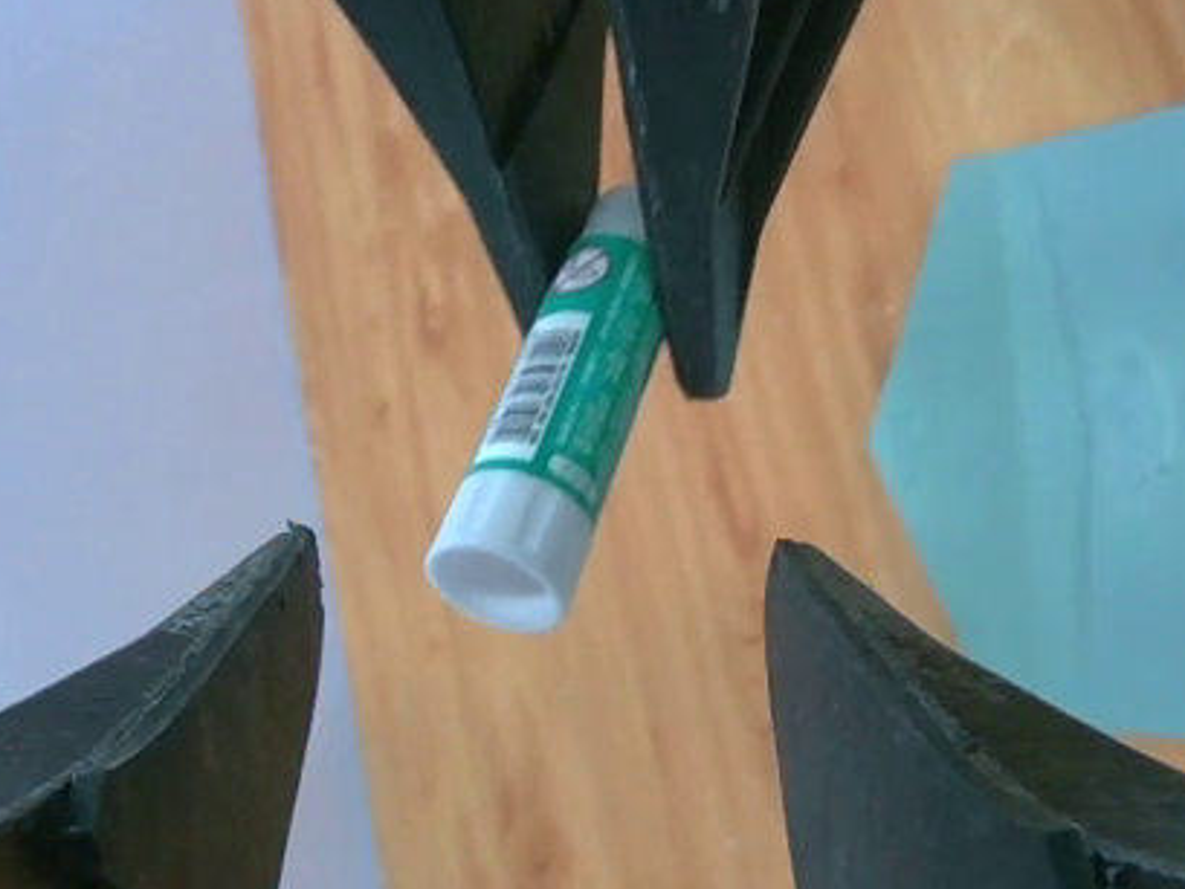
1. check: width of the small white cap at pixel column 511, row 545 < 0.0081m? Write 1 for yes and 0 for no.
0
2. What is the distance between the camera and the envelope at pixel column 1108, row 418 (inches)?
17.8
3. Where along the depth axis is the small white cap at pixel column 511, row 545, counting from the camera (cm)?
15.7
